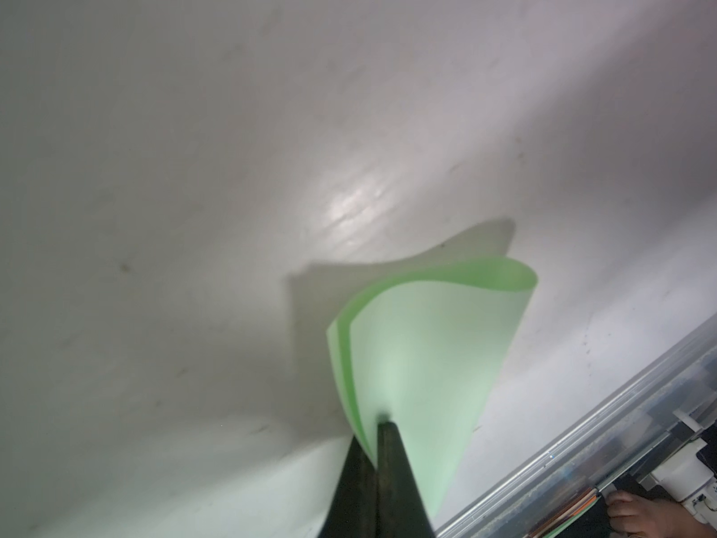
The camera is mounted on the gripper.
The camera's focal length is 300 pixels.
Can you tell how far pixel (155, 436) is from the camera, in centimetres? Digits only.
7.0
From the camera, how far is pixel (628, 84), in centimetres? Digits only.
5.9
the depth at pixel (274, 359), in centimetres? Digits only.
7.0
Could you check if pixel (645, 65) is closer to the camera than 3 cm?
No
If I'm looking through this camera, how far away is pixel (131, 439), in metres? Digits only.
0.068
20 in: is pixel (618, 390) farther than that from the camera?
No
